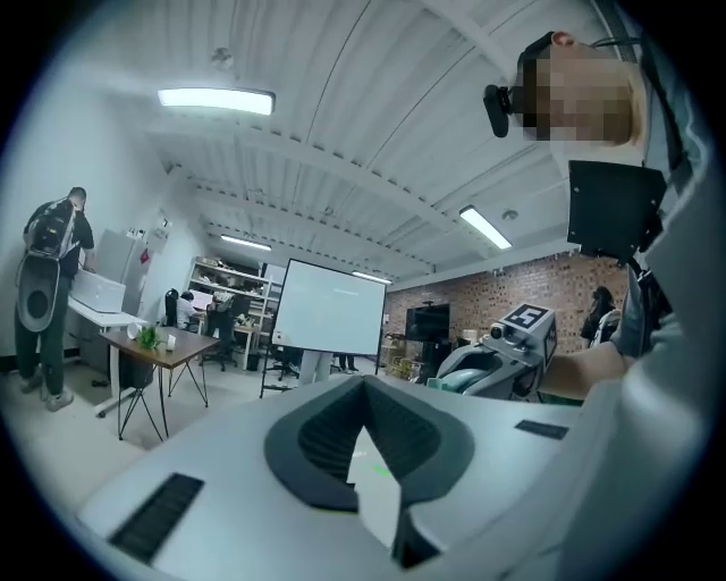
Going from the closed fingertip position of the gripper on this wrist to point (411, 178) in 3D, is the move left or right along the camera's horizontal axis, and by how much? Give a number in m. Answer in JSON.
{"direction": "right", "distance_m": 0.747}

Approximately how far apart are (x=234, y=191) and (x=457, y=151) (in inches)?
180.34

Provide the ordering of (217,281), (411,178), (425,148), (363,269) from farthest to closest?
(363,269), (217,281), (411,178), (425,148)

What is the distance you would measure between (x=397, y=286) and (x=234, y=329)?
599.5cm

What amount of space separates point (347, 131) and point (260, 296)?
4.943 metres

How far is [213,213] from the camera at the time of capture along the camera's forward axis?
396.8 centimetres

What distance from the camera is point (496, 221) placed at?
3130 millimetres

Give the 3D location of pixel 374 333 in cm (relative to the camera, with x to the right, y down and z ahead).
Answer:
(13.1, 81.8, 266.8)

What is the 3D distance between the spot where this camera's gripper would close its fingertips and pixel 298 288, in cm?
235.0

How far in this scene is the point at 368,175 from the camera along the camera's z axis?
2.553m

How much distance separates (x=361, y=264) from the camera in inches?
269.03

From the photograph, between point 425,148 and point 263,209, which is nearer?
point 425,148

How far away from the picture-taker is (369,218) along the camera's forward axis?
388.9cm

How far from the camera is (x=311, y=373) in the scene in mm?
2652

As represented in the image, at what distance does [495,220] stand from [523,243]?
3.671 ft

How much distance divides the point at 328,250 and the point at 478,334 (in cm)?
538.9

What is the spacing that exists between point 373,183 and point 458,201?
5.489 ft

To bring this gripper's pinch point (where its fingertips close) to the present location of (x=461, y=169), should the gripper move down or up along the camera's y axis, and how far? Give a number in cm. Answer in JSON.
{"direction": "up", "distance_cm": 183.5}

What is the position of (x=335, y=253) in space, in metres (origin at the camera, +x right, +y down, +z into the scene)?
(-1.170, -1.063, 6.211)

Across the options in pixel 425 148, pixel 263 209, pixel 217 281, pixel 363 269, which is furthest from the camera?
pixel 363 269

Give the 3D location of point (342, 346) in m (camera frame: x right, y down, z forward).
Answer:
(-0.362, 0.946, 2.391)

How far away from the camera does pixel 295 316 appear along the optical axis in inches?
85.28

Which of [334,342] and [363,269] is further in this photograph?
[363,269]

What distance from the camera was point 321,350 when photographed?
2.252 m

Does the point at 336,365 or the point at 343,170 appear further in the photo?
the point at 336,365

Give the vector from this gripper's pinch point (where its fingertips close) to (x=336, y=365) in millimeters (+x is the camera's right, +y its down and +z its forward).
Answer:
(-1010, 2712, 5127)

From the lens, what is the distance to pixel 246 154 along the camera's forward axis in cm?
222.4
